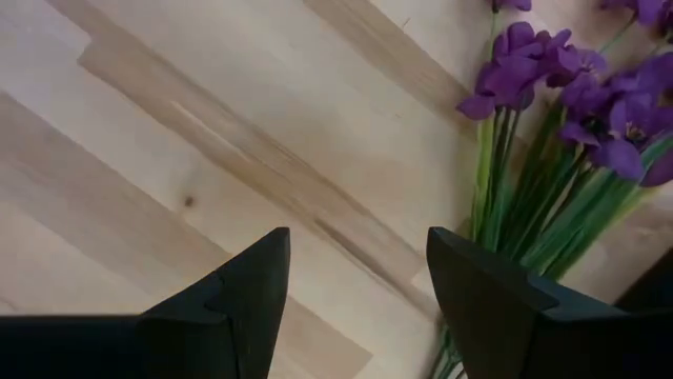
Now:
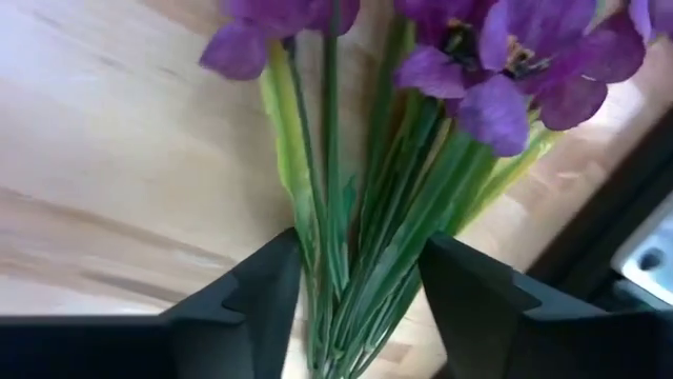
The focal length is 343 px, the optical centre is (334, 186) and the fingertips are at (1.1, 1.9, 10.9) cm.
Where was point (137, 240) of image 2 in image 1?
[350, 205]
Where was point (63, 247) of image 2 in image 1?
[314, 201]
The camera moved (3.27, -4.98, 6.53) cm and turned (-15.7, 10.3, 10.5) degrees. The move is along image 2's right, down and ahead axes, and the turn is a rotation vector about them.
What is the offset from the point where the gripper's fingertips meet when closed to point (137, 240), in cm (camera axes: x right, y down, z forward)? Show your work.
In image 1: (350, 205)
Lens distortion: small
With the camera's turn undone = (350, 205) rotated by (15.7, -10.3, -10.5) degrees = (282, 112)
Parallax in x = 282 − 137 = 145 px
Pixels from centre = 282 − 334 = -52 px
Depth = (focal length × move right − pixels from centre × move ahead) ÷ parallax = (343 × 3.27 − (-52) × 6.53) ÷ 145 = (1121.61 − (-339.56)) ÷ 145 = 1461.17 ÷ 145 = 10.1 cm
Right of the camera = (x − centre x) × depth ÷ focal length = (137 − 334) × 10.1 ÷ 343 = -5.8 cm
Down from the camera = (y − centre y) × depth ÷ focal length = (240 − 186) × 10.1 ÷ 343 = 1.6 cm
Offset = (right, down, depth) − fingertips = (-5.8, 1.6, 10.1) − (1.1, 1.9, 10.9) = (-6.9, -0.3, -0.8) cm
Between the fingers? no
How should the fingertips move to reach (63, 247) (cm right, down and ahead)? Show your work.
In image 1: (314, 201)
Lens distortion: small
With the camera's turn undone = (314, 201) rotated by (15.7, -10.3, -10.5) degrees = (244, 115)
Parallax in x = 244 − 63 = 181 px
Pixels from centre = 244 − 334 = -90 px
Depth = (focal length × move right − pixels from centre × move ahead) ÷ parallax = (343 × 3.27 − (-90) × 6.53) ÷ 181 = (1121.61 − (-587.7)) ÷ 181 = 1709.31 ÷ 181 = 9.4 cm
Right of the camera = (x − centre x) × depth ÷ focal length = (63 − 334) × 9.4 ÷ 343 = -7.4 cm
Down from the camera = (y − centre y) × depth ÷ focal length = (247 − 186) × 9.4 ÷ 343 = 1.7 cm
Offset = (right, down, depth) − fingertips = (-7.4, 1.7, 9.4) − (1.1, 1.9, 10.9) = (-8.5, -0.2, -1.5) cm
Between the fingers? no
